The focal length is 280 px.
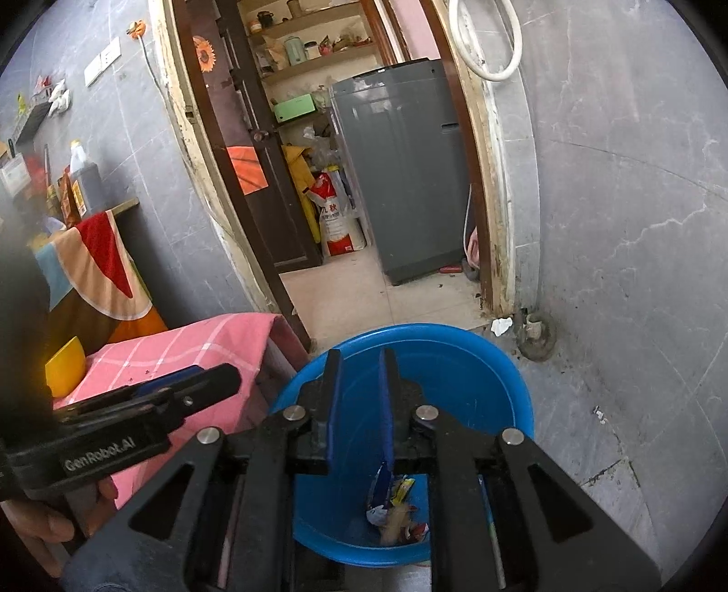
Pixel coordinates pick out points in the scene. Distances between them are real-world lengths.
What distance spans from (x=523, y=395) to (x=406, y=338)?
0.162 metres

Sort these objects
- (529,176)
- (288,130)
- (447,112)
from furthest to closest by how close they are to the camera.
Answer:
1. (288,130)
2. (447,112)
3. (529,176)

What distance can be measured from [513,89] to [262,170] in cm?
122.9

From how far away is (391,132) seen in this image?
34.21 inches

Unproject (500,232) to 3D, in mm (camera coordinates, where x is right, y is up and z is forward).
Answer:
(391, 156, 691)

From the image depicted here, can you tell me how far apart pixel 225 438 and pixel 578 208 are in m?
0.690

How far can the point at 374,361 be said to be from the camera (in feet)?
1.158

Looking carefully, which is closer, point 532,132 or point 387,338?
point 387,338

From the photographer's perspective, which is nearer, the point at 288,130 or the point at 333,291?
the point at 333,291

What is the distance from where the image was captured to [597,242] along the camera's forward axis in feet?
1.390

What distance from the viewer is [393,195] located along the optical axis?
3.232ft

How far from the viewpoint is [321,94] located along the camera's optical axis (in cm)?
143.3

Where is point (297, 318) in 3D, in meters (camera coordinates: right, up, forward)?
(-0.213, -0.102, 0.956)

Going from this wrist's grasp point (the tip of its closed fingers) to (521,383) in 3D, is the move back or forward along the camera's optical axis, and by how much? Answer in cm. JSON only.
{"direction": "forward", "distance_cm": 8.1}

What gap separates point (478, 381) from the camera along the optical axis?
0.910 feet

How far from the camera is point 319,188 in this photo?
1479mm

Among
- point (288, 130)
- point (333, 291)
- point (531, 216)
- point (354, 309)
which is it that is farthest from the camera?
point (288, 130)

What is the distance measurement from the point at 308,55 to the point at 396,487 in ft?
6.979

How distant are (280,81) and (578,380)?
2.177m

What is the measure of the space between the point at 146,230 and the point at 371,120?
803 mm

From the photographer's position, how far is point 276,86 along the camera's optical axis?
1453 millimetres

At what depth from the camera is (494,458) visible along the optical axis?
61 millimetres

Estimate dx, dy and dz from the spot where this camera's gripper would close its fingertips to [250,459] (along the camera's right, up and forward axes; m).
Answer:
(-0.029, -0.008, -0.070)

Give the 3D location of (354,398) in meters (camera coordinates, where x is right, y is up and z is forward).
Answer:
(-0.007, -0.150, 0.365)

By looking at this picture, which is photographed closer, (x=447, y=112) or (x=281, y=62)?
(x=447, y=112)

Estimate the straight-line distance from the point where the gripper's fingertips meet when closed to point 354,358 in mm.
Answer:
223

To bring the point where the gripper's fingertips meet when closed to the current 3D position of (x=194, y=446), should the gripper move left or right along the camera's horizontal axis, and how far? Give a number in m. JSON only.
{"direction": "left", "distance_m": 0.046}
